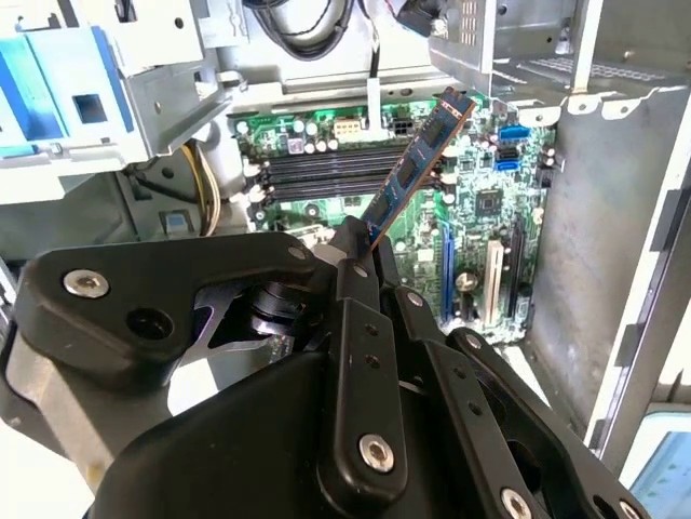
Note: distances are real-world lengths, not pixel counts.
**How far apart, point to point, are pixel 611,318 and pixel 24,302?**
The distance is about 317 mm.

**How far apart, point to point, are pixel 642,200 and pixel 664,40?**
The distance is about 82 mm.

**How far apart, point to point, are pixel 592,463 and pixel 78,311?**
The distance is about 100 mm.

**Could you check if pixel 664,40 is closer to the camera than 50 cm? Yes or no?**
yes

